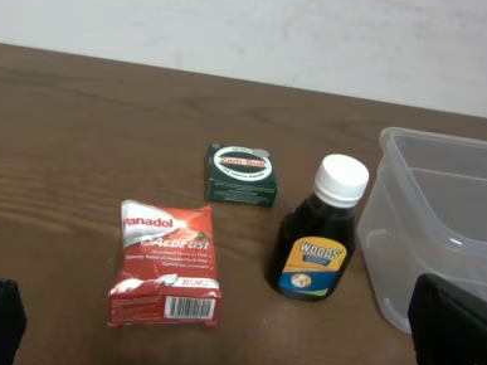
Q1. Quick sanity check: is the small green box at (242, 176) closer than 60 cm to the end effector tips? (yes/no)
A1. Yes

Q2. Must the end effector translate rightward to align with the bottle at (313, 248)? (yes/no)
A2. Yes

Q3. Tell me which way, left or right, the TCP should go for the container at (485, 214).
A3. Right

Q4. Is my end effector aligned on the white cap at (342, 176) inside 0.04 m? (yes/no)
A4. No

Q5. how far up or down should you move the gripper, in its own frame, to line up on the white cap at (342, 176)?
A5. Down by 0.046 m

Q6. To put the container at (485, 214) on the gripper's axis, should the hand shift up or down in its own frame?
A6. Down

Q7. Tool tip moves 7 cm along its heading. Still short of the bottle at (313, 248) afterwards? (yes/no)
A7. Yes

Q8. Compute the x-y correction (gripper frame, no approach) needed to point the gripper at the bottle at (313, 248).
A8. Right by 0.070 m, down by 0.101 m

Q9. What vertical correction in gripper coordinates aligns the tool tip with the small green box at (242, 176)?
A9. Down by 0.110 m

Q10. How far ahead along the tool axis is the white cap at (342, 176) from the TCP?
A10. Around 0.138 m

